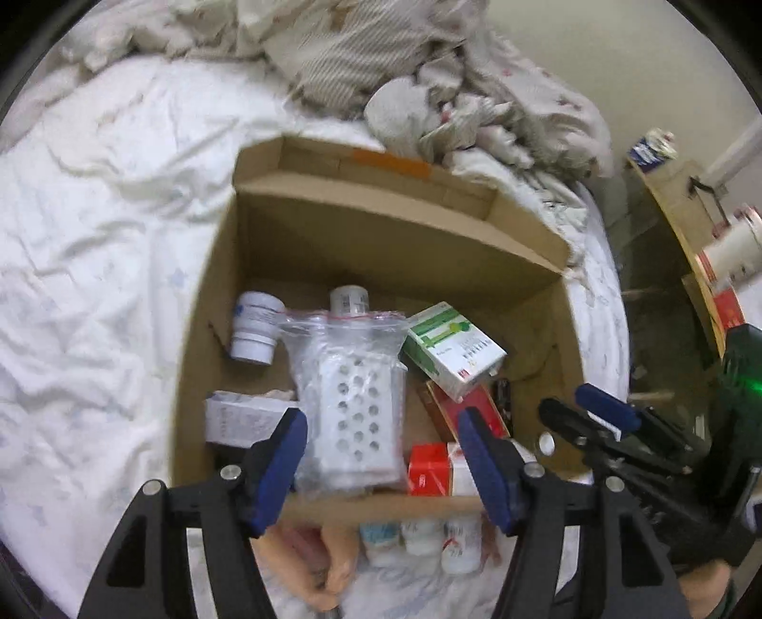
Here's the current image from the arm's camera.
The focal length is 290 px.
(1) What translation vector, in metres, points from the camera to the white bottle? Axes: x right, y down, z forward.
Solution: (-0.091, -0.004, 0.197)
